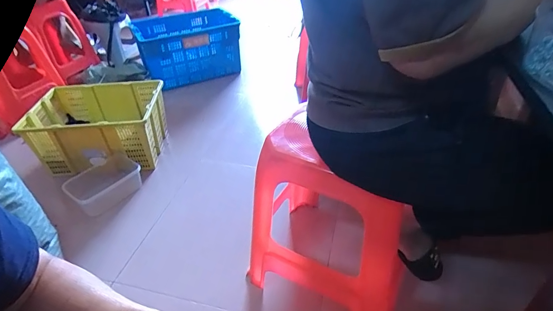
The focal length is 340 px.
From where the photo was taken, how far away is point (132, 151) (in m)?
1.327

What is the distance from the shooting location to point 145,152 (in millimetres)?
1337

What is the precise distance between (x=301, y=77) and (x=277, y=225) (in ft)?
3.217

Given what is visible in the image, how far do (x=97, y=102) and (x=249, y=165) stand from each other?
0.758 metres

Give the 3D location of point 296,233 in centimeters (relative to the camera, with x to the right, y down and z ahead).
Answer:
(7.1, 27.9, 123.1)

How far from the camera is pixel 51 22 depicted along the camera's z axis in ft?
7.139

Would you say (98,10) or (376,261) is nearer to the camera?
(376,261)

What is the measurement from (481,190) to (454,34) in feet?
0.804

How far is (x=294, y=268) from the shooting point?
2.739 ft

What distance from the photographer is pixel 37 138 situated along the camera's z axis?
130.9 centimetres

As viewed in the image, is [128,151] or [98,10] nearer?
[128,151]

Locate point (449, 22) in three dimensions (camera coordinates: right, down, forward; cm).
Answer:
(17.7, -13.5, 34.9)

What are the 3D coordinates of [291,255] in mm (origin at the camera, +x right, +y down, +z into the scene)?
(35, 243, 838)

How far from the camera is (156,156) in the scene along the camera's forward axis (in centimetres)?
140.2

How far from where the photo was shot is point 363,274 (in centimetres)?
73.6

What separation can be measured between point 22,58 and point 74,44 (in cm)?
40.5

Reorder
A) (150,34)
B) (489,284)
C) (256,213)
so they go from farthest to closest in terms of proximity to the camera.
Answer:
(150,34) > (489,284) > (256,213)

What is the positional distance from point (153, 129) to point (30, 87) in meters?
0.894

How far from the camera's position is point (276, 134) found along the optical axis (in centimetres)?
77.8

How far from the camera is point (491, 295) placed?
3.316 ft

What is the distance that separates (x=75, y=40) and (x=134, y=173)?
56.73 inches

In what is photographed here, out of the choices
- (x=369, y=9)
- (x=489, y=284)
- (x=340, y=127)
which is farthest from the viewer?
(x=489, y=284)

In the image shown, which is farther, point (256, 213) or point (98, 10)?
point (98, 10)
